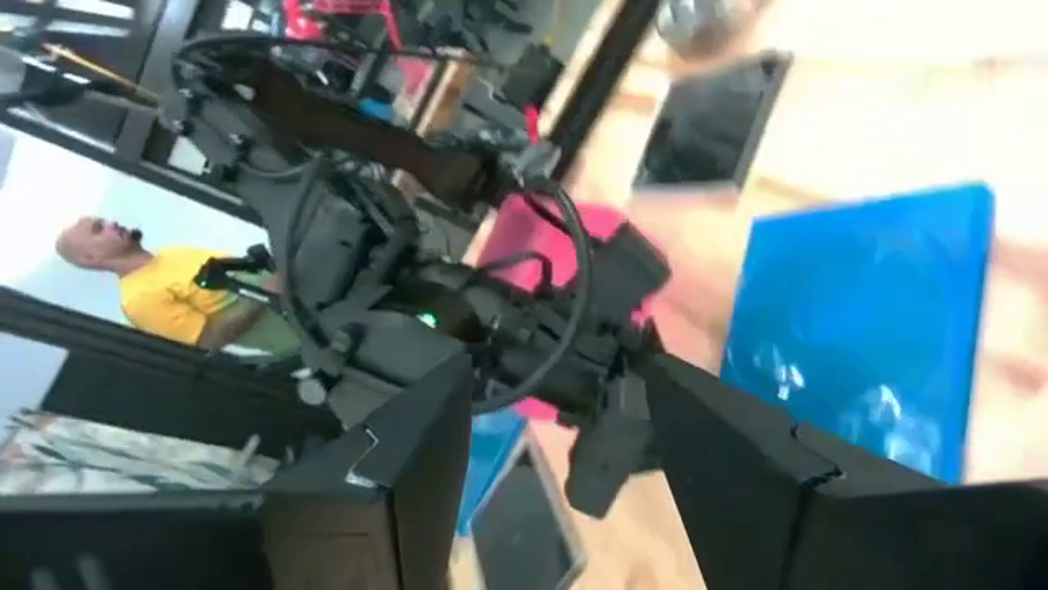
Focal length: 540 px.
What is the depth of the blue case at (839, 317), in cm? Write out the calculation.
Physical span ≈ 13.7 cm
Edges: (735, 305), (976, 335)
Span in pixels = √((976 - 735)² + (335 - 305)²) = 243 px
Distance = focal length × physical span / span in pixels = 540 × 13.7 / 243 = 30.4 cm
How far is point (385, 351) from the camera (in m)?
0.22
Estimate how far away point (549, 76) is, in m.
1.98
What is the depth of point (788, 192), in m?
0.38
